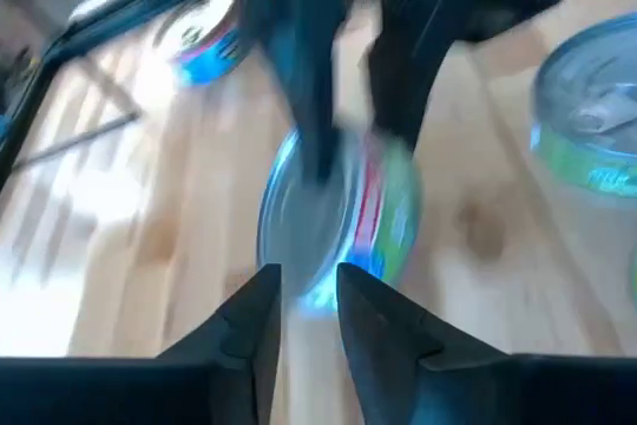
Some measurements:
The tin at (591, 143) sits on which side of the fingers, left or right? Compared with the jaws, the tin at (591, 143) is off to the right.
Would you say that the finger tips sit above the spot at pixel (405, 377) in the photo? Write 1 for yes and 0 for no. 1.
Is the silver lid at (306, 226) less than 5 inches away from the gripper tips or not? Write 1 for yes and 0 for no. 1
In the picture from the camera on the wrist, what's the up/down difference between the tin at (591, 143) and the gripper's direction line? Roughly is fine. In the gripper's own frame, the tin at (591, 143)'s up/down displacement from the approach line is 1 inch up.
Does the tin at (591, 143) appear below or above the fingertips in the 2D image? The tin at (591, 143) appears above the fingertips in the 2D image.
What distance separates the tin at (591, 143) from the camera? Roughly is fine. The camera is separated from the tin at (591, 143) by 6 inches.
